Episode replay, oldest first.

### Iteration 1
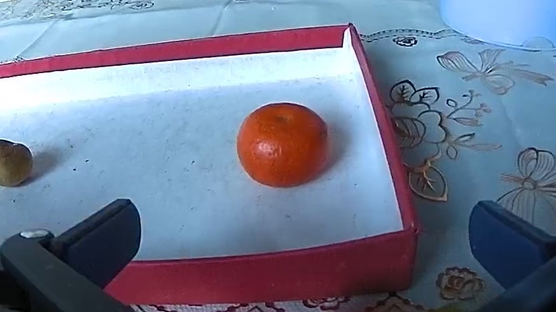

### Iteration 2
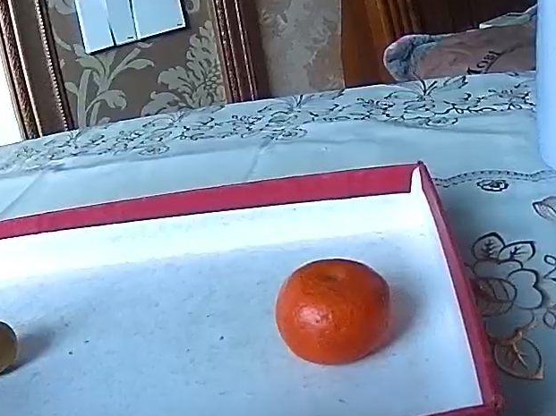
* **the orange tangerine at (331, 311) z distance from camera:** 23.8 cm
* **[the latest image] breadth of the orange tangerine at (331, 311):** 4.3 cm
